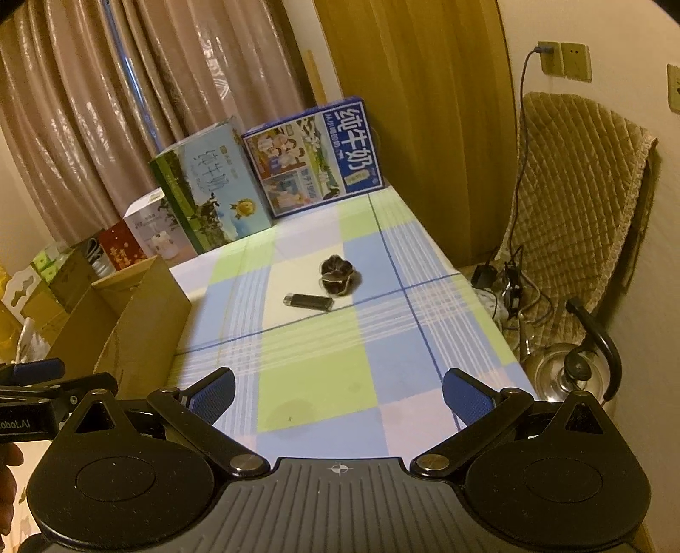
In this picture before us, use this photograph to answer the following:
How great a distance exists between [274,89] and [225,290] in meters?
1.21

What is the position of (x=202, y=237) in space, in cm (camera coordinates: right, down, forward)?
(-33.2, -13.7, 71.3)

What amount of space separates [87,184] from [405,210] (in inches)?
67.30

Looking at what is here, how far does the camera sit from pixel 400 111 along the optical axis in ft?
2.31

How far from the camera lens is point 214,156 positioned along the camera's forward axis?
1.961 feet

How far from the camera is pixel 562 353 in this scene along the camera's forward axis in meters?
0.44

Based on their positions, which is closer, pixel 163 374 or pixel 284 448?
pixel 284 448

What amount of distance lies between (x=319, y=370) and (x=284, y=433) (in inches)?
3.71

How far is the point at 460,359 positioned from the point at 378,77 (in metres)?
0.68

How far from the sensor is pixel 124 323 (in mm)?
381

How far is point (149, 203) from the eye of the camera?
627 millimetres

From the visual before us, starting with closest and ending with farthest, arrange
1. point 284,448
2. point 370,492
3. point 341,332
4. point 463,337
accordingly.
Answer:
point 370,492 < point 284,448 < point 463,337 < point 341,332

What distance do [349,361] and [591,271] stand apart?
0.60 meters

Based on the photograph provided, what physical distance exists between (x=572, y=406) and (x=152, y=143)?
1764 millimetres

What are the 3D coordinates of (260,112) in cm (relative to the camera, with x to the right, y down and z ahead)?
(-38.8, -89.4, 134.6)

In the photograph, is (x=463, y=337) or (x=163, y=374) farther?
(x=163, y=374)

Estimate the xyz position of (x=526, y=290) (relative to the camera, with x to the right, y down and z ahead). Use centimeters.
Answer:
(52.8, -1.0, 78.9)

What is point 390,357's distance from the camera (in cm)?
38.1

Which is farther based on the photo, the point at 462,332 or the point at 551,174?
the point at 551,174

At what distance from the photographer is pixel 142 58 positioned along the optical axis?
990mm

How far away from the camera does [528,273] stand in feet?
2.71

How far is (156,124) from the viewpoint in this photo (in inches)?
47.38

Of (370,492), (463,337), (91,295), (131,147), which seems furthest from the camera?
(131,147)
